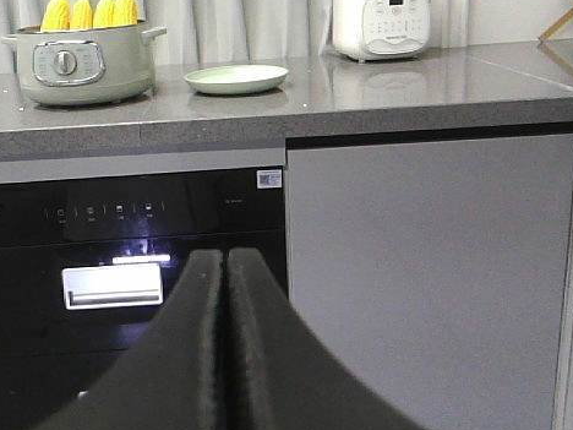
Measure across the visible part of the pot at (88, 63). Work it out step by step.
Physical size ≈ 23.6 cm
Endpoints: (16, 68), (152, 60)
Size in pixels = √((152 - 16)² + (68 - 60)²) = 136 px
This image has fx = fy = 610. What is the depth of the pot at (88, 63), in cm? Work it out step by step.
Distance = focal length × physical size / size in pixels = 610 × 23.6 / 136 = 105.9 cm
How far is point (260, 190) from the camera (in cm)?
98.4
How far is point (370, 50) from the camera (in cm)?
134.3
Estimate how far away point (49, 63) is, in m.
1.019
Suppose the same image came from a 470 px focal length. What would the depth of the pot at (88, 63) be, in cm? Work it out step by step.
Distance = focal length × physical size / size in pixels = 470 × 23.6 / 136 = 81.6 cm
